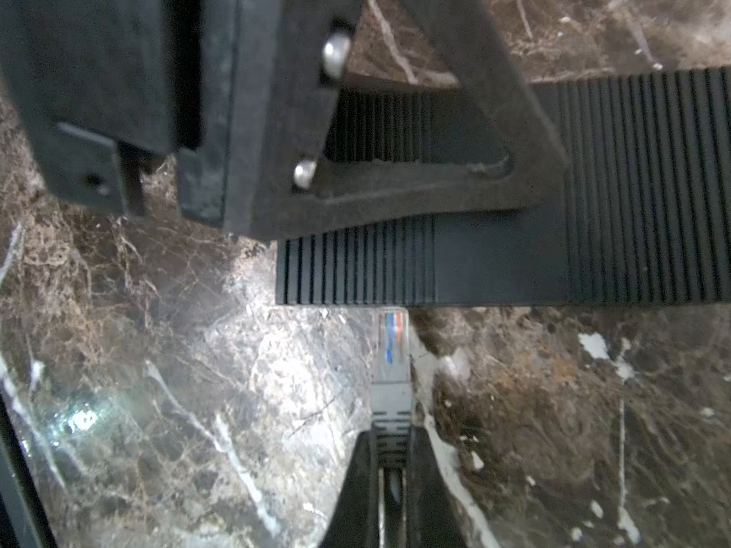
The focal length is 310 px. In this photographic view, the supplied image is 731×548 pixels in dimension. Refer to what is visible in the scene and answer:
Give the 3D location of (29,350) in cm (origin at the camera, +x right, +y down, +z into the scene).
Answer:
(-14.7, 3.1, 15.1)

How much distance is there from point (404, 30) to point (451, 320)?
117mm

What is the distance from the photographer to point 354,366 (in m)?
0.12

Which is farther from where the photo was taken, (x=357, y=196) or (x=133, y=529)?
(x=133, y=529)

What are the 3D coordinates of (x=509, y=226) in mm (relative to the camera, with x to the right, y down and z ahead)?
(43, -13, 88)

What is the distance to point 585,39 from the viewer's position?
0.12m

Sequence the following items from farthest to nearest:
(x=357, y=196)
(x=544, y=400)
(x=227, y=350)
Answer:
(x=227, y=350) > (x=544, y=400) > (x=357, y=196)

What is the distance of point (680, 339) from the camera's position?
0.10m

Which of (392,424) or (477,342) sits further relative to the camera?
(477,342)

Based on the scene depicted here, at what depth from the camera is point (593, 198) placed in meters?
0.08

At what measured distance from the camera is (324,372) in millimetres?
123

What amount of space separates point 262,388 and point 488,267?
0.318ft

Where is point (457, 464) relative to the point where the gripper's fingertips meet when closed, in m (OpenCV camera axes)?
(0.025, 0.015, 0.015)

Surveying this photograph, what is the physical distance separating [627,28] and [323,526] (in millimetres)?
216

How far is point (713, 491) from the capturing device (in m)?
0.09

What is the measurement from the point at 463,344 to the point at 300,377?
64 millimetres

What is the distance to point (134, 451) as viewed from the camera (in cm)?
13.5

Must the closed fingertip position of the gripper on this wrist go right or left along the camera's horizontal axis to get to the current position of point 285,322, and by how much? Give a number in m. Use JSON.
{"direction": "left", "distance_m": 0.040}

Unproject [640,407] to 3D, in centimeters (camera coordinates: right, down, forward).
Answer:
(9.6, 4.4, 9.9)

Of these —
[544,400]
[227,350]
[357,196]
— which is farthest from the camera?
[227,350]

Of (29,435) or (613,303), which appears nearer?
(613,303)

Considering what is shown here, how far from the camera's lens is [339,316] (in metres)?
0.12

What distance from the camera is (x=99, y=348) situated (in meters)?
0.14

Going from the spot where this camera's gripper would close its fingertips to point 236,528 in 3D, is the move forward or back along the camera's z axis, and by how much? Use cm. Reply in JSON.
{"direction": "forward", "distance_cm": 2.9}

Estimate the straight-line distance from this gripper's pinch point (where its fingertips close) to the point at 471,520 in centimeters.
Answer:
4.5

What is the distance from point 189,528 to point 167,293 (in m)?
0.09

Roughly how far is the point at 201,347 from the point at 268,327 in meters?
0.03
